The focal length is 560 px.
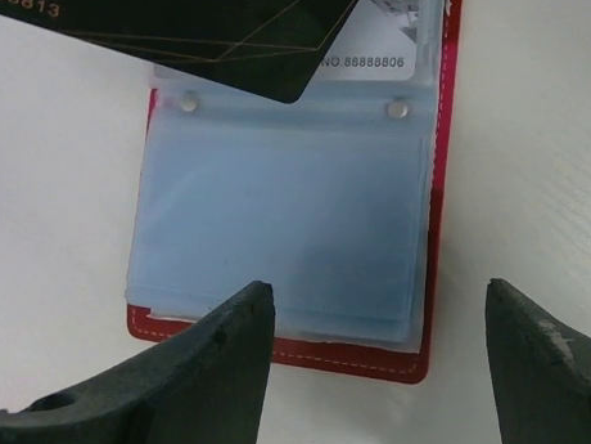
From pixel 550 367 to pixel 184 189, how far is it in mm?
132

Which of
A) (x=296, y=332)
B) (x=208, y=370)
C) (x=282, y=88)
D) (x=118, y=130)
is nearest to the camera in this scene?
(x=208, y=370)

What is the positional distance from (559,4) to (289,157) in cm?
9.1

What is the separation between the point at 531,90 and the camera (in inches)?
5.98

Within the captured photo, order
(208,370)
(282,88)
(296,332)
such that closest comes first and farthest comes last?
(208,370) → (282,88) → (296,332)

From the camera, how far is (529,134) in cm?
15.2

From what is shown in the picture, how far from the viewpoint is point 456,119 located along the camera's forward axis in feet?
0.53

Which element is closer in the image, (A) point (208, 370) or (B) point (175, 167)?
(A) point (208, 370)

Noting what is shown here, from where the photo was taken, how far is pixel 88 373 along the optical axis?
0.689ft

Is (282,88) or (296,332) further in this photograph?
(296,332)

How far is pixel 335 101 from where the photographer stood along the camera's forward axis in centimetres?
16.6

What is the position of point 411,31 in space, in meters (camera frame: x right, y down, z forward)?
(0.033, -0.054, 0.154)

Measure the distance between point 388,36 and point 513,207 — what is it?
6.1cm

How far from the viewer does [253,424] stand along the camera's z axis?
0.416 feet

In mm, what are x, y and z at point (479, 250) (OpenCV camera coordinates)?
(54, 8, 156)

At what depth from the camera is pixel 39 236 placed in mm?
220

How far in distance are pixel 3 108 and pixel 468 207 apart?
179 mm

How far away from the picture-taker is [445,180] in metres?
0.16

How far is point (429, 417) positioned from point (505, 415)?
45 mm

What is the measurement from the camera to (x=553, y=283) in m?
0.15

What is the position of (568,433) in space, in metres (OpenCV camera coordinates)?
(0.040, 0.031, 0.077)

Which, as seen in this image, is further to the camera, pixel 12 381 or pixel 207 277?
pixel 12 381

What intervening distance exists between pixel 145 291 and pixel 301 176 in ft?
0.21
